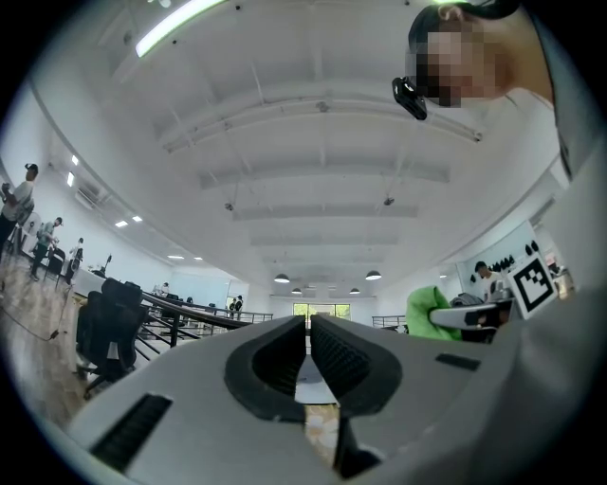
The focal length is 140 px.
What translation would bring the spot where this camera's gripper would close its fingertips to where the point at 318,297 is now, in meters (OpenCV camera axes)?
(0.611, 2.516, 6.246)

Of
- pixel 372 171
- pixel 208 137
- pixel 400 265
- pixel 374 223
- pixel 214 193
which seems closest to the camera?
pixel 208 137

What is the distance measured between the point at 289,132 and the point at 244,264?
4.228 metres

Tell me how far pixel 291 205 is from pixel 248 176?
4.304ft

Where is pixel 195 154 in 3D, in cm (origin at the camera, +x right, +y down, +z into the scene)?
(-216.5, -175.3, 216.3)

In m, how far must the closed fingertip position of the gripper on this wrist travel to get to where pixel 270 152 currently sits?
2.869

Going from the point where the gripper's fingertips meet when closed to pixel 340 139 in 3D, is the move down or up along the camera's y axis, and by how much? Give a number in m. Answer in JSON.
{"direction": "up", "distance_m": 1.779}

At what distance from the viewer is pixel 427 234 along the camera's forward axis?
13.119 feet

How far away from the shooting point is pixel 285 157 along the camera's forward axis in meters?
2.437

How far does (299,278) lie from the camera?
661.9 centimetres

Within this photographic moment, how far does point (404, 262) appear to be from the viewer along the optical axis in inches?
214.36

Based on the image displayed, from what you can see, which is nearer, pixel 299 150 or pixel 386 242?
pixel 299 150

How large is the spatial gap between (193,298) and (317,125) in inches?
242.46

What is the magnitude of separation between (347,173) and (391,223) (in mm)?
2340

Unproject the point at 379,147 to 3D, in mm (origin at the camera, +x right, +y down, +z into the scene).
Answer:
(1315, -1681, 2063)

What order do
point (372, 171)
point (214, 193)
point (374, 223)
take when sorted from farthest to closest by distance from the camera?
point (374, 223), point (214, 193), point (372, 171)

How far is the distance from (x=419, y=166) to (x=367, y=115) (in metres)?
1.566

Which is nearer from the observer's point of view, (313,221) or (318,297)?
(313,221)

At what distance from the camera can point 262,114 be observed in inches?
62.40

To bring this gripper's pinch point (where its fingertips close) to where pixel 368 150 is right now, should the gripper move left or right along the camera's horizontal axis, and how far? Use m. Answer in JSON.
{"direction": "right", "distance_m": 1.124}

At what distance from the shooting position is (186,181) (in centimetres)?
246.5

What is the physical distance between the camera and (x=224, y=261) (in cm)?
384.1

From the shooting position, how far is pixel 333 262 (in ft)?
18.906

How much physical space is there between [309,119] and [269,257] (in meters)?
4.933

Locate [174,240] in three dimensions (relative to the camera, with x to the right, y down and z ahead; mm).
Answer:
(-2783, -56, 2443)

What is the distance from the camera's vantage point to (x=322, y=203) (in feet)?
11.631

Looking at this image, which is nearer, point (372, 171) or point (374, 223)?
point (372, 171)
